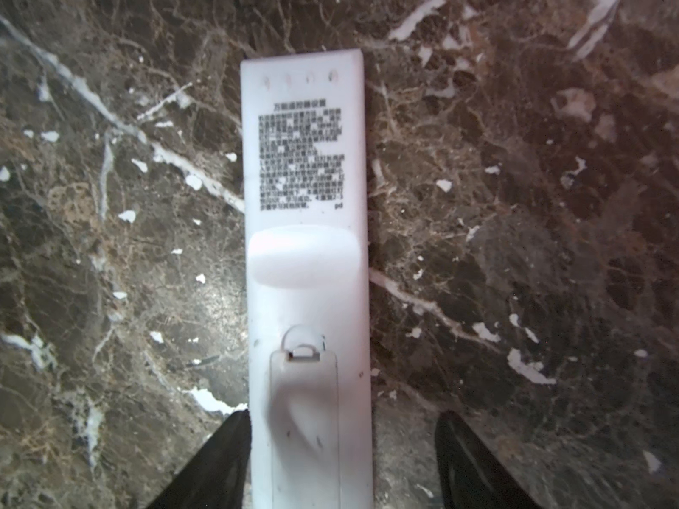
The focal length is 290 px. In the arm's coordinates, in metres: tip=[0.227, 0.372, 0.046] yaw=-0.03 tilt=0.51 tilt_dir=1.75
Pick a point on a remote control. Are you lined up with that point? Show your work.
Remote control: at (307, 264)
Spot straight below the gripper: (342, 409)
Gap right in the image: about -0.013 m
Gap up in the image: about 0.051 m
Image right, in the arm's axes = (cos(yaw), sin(yaw)) = (cos(-0.03), sin(-0.03)) = (1.000, -0.030)
Image up, in the arm's axes = (-sin(yaw), cos(yaw)) = (0.030, 1.000)
Move = gap right * image right + gap up * image up = -0.013 * (1.000, -0.030) + 0.051 * (0.030, 1.000) = (-0.011, 0.051) m
Goal = tip + move = (0.227, 0.372) + (-0.011, 0.051) = (0.216, 0.423) m
Distance to move = sqrt((-0.011)^2 + 0.051^2) = 0.052 m
Lined up (within 0.02 m)? 0.052 >= 0.02, so no
